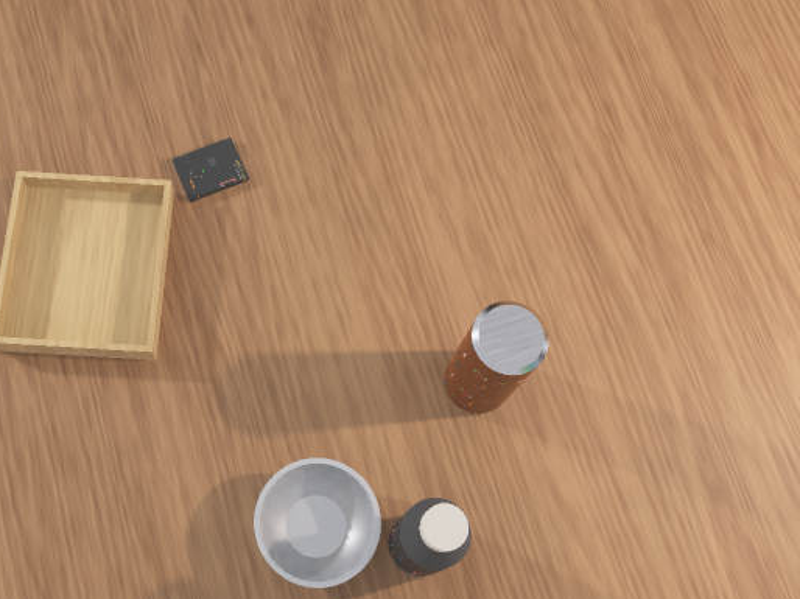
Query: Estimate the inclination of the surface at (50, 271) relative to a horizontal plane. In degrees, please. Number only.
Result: 0
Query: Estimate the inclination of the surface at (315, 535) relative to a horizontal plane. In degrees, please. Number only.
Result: 0
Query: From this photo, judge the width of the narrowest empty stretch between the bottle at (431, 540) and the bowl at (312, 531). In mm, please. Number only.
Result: 10
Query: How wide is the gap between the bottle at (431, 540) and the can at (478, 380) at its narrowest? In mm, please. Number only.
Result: 86
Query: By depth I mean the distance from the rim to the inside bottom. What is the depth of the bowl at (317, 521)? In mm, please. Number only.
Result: 32
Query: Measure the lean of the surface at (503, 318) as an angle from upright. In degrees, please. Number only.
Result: 90
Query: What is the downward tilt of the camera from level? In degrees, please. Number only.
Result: 71
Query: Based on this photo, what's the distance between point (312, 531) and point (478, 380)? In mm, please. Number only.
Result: 175
